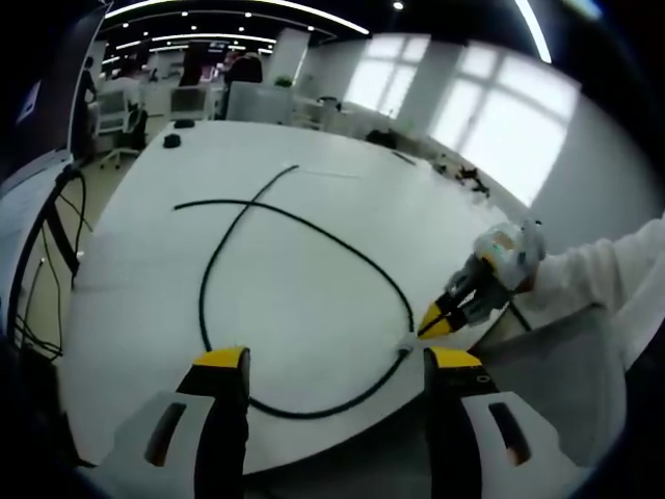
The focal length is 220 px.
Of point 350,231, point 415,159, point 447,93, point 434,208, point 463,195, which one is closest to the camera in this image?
point 350,231

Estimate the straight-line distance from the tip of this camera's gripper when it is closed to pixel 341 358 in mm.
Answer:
137

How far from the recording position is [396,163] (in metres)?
1.093

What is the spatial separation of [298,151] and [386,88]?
3.006 meters

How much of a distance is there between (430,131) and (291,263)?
2805mm

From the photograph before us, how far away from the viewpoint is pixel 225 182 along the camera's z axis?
1.404ft

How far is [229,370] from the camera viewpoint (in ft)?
0.250

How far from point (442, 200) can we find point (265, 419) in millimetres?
987

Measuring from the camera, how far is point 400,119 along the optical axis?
102.38 inches

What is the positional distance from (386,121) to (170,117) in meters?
2.825

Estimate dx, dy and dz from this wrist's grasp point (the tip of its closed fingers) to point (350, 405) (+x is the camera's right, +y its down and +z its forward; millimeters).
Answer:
(13, 107, 76)

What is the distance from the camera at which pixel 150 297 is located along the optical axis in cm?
19.3

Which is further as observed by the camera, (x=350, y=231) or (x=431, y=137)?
(x=431, y=137)

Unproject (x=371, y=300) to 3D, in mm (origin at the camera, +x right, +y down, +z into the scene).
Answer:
(54, 75, 318)

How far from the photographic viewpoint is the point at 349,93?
3242mm

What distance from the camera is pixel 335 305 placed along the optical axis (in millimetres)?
291

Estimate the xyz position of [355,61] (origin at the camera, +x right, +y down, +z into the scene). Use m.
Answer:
(0.387, -3.478, 2.927)

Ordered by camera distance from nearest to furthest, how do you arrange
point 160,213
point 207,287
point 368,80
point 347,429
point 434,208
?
point 347,429, point 207,287, point 160,213, point 434,208, point 368,80

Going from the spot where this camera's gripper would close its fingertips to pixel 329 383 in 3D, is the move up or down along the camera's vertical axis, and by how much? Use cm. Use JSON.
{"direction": "down", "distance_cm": 8.5}

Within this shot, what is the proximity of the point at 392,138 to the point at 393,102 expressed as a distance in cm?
174.4

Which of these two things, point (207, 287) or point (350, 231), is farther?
point (350, 231)

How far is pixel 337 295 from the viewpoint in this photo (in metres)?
0.304

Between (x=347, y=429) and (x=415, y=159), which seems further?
(x=415, y=159)

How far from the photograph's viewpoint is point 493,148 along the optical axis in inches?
67.37

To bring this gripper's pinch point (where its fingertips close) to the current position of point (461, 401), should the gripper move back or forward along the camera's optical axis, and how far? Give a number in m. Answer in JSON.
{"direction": "back", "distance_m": 0.060}

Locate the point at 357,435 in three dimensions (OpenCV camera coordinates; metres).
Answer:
(0.024, 0.195, 0.170)

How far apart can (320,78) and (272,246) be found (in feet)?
16.879
